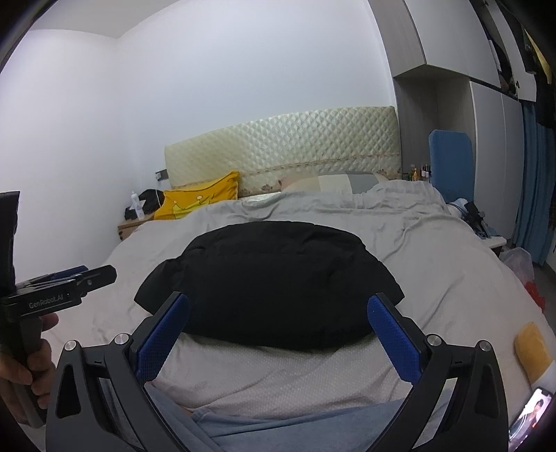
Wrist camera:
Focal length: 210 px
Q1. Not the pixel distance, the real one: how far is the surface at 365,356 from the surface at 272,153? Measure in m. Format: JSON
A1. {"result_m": 1.312}

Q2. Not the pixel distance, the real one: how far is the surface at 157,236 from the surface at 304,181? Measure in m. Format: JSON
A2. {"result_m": 0.861}

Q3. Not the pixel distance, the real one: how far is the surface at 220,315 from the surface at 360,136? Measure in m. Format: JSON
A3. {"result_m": 1.334}

